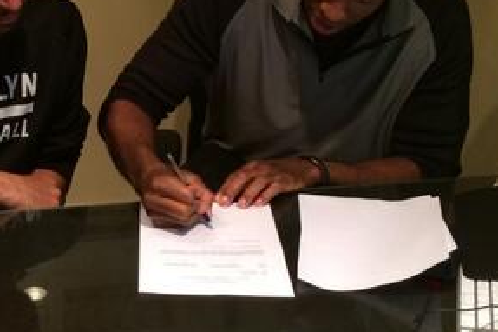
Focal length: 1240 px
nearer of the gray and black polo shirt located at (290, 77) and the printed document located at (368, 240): The printed document
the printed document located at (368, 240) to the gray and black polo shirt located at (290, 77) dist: 0.50 m
